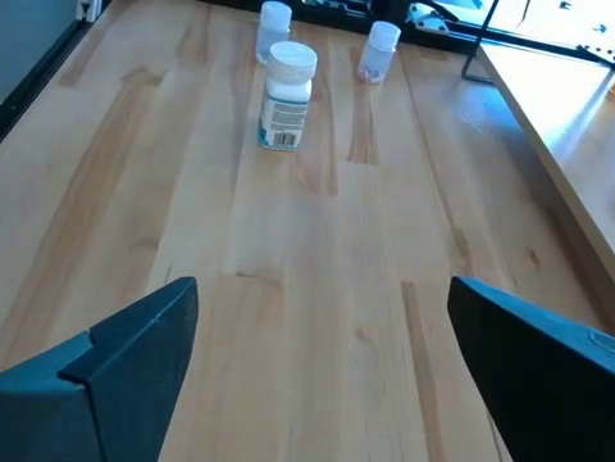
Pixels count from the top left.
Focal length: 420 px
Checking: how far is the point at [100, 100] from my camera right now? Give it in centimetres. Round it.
38

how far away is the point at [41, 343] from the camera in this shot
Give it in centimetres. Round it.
23

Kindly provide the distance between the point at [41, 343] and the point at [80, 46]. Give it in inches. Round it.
13

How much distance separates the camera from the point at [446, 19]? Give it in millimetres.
595

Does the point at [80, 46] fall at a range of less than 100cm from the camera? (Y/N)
Y

